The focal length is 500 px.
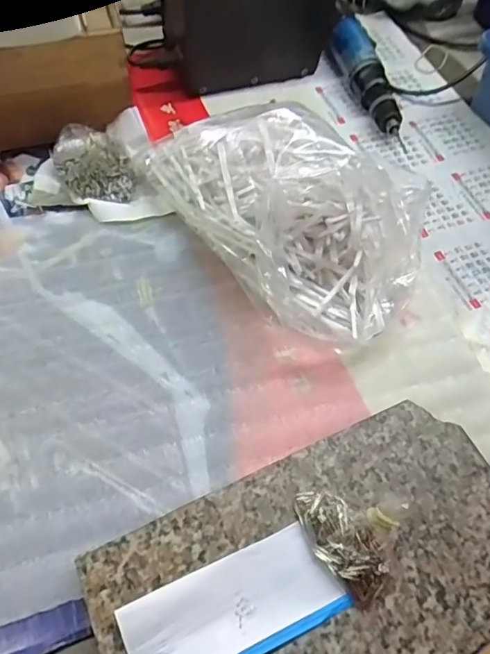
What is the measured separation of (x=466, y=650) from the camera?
25.8 cm

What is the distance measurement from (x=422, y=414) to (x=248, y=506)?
128mm

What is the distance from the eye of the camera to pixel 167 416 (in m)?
0.35

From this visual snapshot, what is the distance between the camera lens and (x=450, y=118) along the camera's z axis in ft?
1.79

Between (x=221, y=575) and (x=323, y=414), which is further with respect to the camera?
(x=323, y=414)

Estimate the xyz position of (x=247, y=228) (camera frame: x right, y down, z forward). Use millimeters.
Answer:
(2, -72, 367)

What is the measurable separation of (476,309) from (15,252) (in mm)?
383

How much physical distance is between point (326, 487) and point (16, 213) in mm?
346

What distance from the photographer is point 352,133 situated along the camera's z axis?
1.710ft

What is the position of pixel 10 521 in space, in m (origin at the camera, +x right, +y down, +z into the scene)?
(-0.145, 0.120, 0.308)

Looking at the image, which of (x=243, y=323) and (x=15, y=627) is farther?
(x=243, y=323)

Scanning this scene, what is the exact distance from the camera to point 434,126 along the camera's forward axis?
1.773 feet

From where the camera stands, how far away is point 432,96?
56.6 cm

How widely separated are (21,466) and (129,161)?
280 millimetres

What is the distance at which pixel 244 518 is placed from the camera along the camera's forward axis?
0.29 meters

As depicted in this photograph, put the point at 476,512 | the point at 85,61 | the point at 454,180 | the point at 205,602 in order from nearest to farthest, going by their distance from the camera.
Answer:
the point at 205,602 → the point at 476,512 → the point at 85,61 → the point at 454,180

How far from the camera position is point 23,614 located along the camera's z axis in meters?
0.28

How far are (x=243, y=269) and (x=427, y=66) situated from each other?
0.41 metres

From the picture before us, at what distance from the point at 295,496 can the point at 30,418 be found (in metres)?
0.19

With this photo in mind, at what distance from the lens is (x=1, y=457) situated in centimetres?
32.9

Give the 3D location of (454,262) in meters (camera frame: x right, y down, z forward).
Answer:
(0.184, -0.057, 0.438)

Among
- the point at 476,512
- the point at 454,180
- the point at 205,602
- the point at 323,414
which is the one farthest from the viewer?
the point at 454,180
